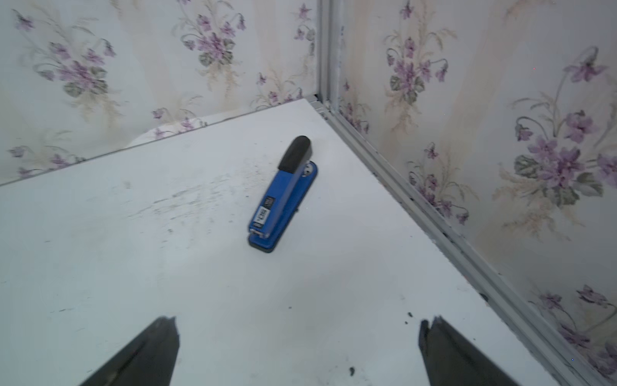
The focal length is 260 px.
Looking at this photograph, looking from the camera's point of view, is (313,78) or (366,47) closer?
(366,47)

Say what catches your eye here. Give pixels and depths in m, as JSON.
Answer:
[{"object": "blue stapler", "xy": [282, 199], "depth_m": 0.324}]

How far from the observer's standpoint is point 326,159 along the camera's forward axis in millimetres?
434

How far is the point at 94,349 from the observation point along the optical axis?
0.823 feet

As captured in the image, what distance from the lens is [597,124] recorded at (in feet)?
0.754

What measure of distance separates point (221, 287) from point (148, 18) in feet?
1.346

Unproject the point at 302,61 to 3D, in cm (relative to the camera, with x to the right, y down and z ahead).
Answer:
(-1.4, -26.9, 56.0)

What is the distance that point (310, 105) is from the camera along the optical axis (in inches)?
21.68

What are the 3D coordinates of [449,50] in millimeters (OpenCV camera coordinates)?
(173, -166, 326)

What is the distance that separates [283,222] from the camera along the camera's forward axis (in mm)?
336

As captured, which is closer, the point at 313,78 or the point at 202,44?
the point at 202,44

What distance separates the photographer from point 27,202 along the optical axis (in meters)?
0.386

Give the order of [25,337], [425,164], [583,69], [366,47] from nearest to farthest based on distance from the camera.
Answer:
[583,69], [25,337], [425,164], [366,47]

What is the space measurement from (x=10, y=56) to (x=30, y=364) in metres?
0.395

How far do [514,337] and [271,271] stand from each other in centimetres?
25.0

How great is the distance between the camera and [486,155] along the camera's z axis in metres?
0.327

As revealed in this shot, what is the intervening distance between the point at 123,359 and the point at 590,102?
1.145 feet

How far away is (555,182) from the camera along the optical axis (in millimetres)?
270
